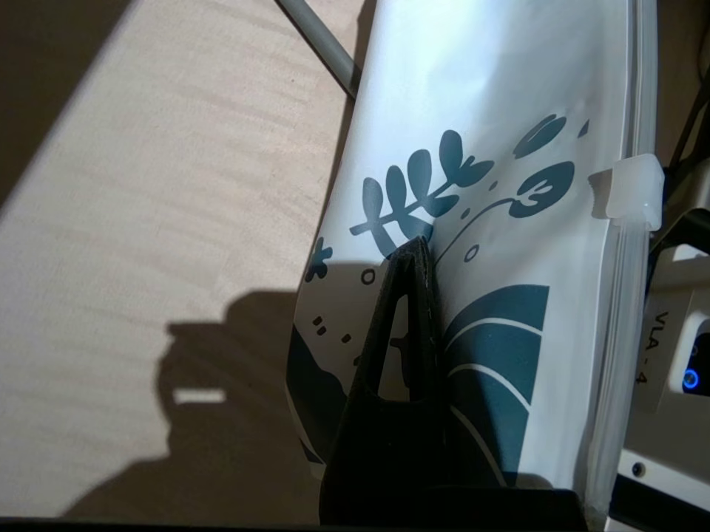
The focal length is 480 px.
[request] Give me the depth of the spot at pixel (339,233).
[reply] 6.3 inches
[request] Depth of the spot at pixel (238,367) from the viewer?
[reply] 7.3 inches
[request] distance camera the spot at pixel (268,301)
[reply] 7.5 inches
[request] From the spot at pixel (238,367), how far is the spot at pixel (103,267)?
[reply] 2.5 inches
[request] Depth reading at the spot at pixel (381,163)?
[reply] 6.5 inches
